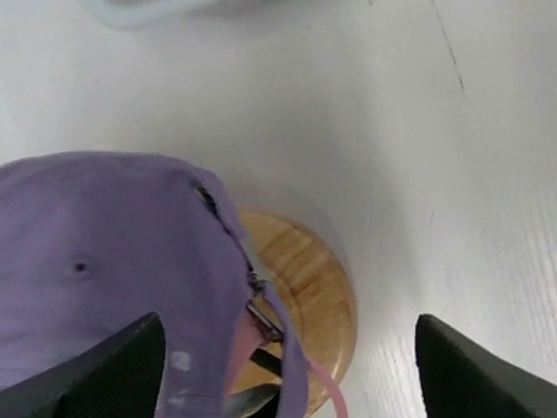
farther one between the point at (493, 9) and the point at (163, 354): The point at (493, 9).
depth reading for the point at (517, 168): 336 mm.
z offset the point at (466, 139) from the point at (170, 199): 155 mm.
